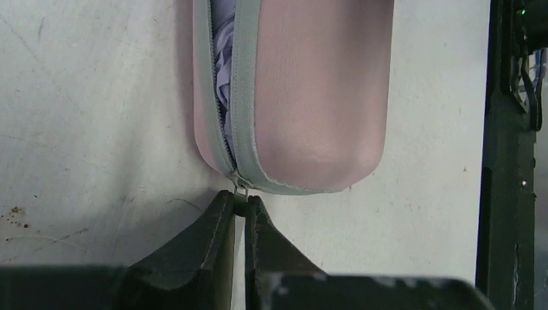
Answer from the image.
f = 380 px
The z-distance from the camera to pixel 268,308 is 0.03 m.
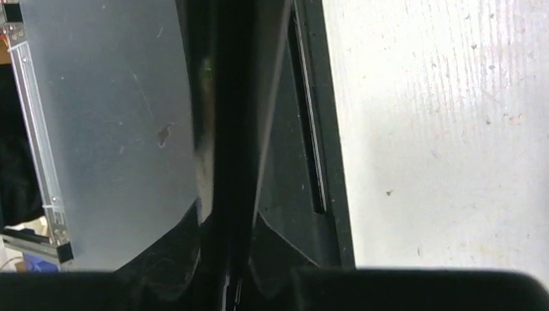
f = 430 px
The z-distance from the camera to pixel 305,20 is 0.36 m.
